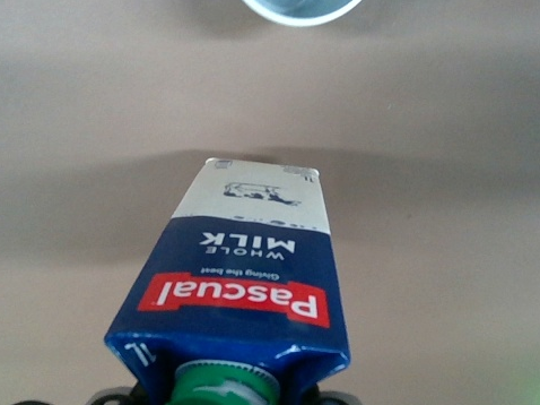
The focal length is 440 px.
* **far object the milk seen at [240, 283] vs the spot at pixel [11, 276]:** the spot at pixel [11, 276]
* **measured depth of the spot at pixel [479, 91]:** 343 mm
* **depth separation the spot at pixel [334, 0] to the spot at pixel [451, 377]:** 220 mm
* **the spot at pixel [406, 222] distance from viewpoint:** 385 mm
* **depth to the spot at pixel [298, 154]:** 352 mm
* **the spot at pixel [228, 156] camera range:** 348 mm
